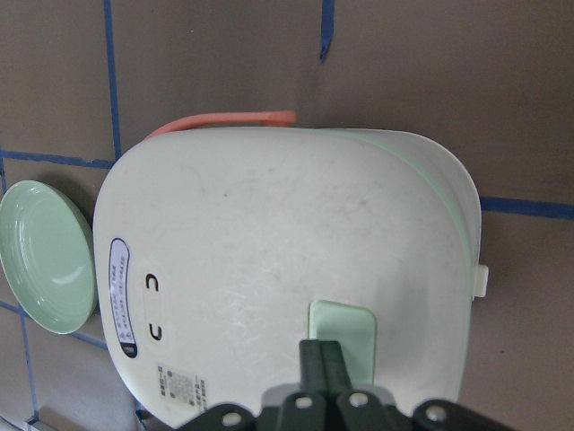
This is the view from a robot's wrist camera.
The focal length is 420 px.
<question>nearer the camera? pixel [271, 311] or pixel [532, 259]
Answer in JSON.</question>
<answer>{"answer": "pixel [271, 311]"}</answer>
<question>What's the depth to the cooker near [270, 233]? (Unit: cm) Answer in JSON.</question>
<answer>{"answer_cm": 15.8}</answer>
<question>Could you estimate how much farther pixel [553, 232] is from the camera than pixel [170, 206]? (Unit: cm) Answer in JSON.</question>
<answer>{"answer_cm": 9.7}</answer>
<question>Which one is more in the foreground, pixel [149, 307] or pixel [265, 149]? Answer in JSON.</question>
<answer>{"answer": "pixel [265, 149]"}</answer>
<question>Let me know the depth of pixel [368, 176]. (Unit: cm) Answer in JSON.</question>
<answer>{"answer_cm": 14.5}</answer>
